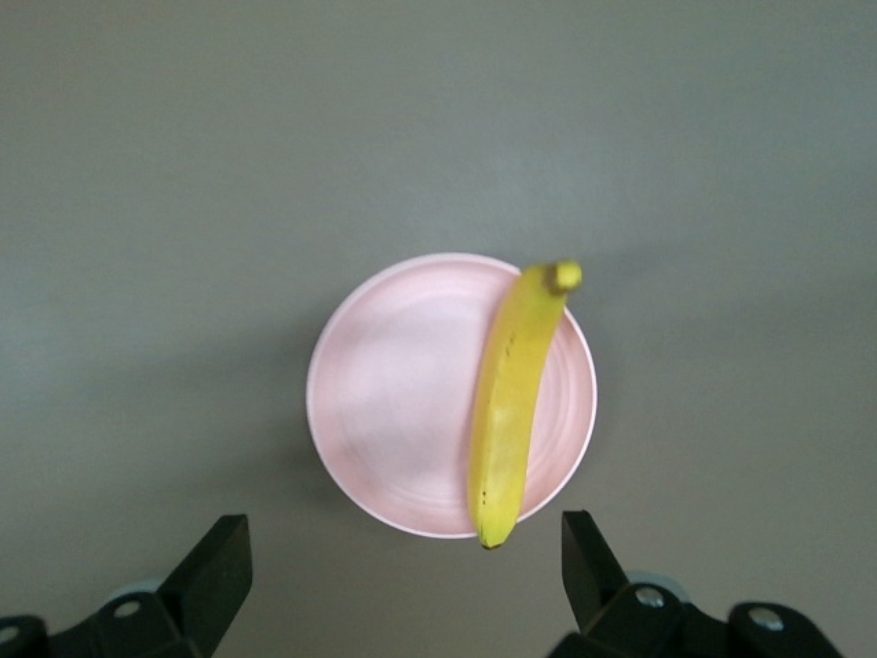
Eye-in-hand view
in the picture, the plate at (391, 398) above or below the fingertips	above
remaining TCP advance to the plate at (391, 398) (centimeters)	21.5
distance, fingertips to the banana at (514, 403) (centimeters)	18.7
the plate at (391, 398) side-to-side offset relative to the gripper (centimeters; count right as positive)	-2.3
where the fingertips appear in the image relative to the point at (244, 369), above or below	below
